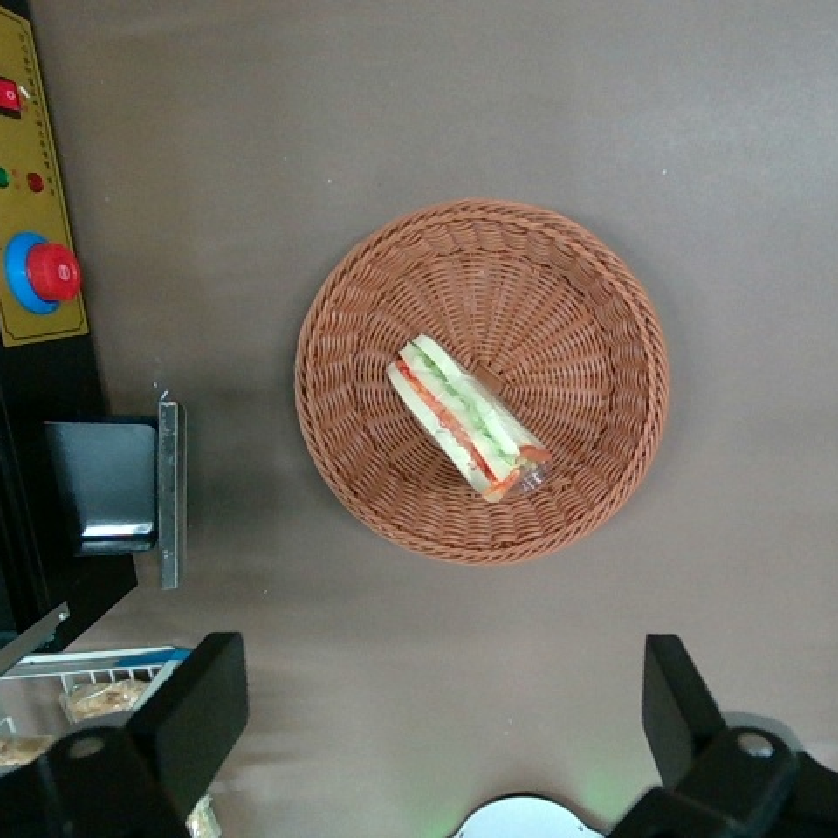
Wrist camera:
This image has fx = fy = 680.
Along the tool axis, the sandwich sits beyond the tool tip by 339 mm.
Along the tool axis, the basket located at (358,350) sits beyond the tool tip by 416 mm.
The lateral offset of the basket from the gripper fingertips is 104 mm to the left.
In the wrist camera image, pointing straight at the basket requires the gripper to move up.
The gripper-frame vertical offset from the gripper line to the sandwich comes out to 1 mm up.
